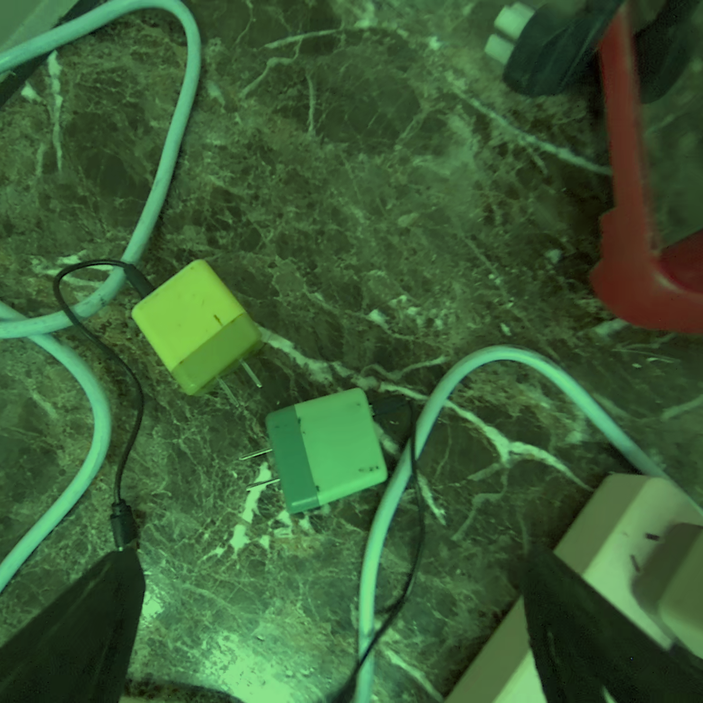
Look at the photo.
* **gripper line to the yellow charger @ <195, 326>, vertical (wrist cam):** up by 1.9 centimetres
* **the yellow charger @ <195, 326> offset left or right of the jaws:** left by 5.8 centimetres
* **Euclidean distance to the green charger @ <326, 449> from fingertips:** 7.5 centimetres
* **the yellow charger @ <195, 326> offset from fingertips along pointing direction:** 9.9 centimetres
